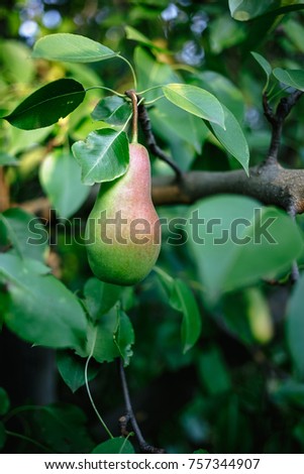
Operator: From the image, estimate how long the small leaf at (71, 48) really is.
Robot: 5.8 centimeters.
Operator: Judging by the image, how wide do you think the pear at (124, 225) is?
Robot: 5.0 centimeters.
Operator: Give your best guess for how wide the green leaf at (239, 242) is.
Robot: 4.7 centimeters.
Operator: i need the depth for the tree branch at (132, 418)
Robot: 59.2 centimeters.
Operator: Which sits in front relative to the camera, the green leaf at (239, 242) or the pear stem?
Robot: The green leaf.
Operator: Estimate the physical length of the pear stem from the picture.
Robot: 3.9 centimeters.
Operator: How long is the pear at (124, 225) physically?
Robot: 9.8 centimeters.
